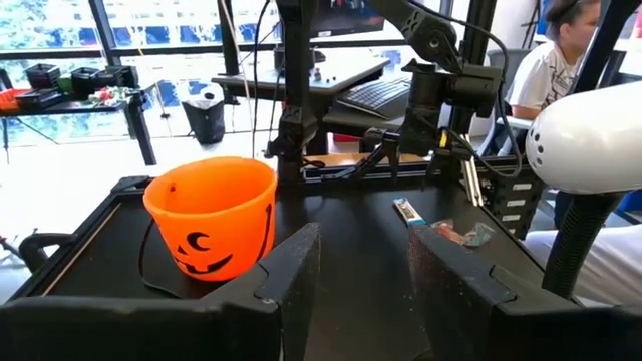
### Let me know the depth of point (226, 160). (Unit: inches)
About 20.6 in

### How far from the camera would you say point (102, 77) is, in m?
About 1.856 m

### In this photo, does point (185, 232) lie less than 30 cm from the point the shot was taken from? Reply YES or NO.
NO

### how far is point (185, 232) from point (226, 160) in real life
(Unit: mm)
About 162 mm

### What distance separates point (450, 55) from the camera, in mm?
About 489 mm

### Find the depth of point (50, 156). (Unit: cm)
About 297.3 cm

